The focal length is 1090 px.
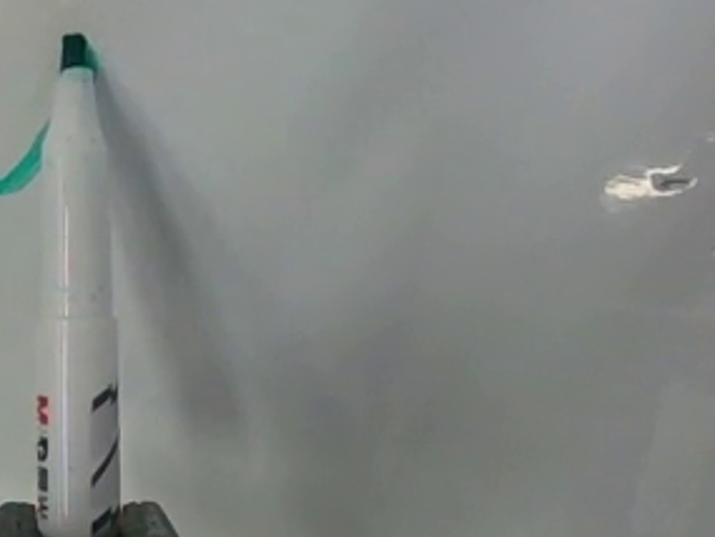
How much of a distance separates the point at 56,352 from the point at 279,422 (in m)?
0.048

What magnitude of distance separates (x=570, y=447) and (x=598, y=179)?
0.142 ft

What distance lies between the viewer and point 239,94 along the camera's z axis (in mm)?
132

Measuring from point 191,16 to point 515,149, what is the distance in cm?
4.0

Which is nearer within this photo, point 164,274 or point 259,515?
point 164,274

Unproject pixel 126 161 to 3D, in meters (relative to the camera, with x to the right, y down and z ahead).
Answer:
(-0.029, -0.014, 0.138)

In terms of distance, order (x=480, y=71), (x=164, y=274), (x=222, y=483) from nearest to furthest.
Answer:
(x=480, y=71) → (x=164, y=274) → (x=222, y=483)

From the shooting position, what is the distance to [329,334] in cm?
15.2

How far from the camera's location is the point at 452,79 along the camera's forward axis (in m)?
0.129

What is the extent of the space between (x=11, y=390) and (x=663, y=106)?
10.0 cm

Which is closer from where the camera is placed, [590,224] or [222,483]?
[590,224]

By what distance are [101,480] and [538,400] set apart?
0.205ft

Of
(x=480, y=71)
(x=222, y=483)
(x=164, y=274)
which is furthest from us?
(x=222, y=483)

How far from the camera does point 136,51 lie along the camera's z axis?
129 mm

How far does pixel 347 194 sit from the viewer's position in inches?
5.46

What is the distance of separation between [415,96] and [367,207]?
0.016 m

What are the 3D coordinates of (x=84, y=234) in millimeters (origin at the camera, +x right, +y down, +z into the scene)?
(-32, -4, 124)

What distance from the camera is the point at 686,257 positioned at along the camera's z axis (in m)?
0.140

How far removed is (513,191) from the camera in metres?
0.136

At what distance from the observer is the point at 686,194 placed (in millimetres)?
135

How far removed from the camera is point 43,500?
0.405 ft

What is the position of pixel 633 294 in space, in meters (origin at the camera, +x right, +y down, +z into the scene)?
(0.032, 0.004, 0.144)
